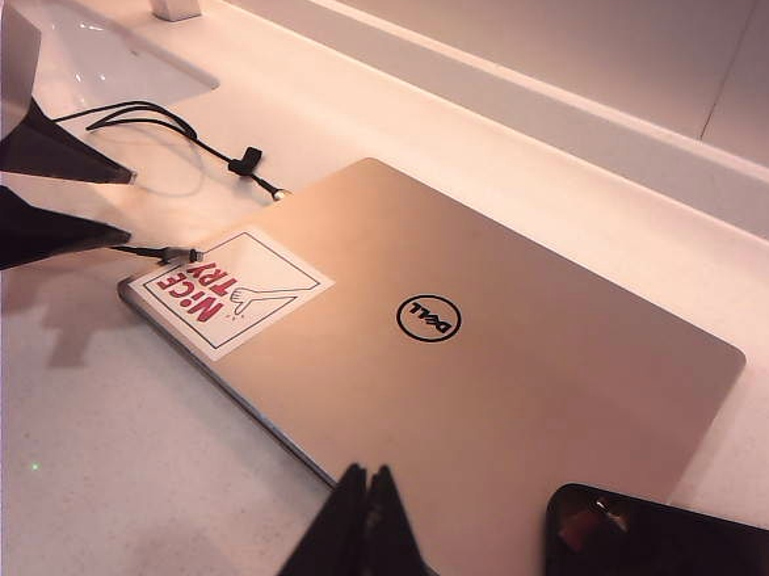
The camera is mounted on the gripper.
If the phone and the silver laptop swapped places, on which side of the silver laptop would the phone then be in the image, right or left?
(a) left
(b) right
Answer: (a) left
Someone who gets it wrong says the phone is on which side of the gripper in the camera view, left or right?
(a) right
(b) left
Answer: (b) left
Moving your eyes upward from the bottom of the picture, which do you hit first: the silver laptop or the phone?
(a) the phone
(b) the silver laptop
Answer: (a) the phone
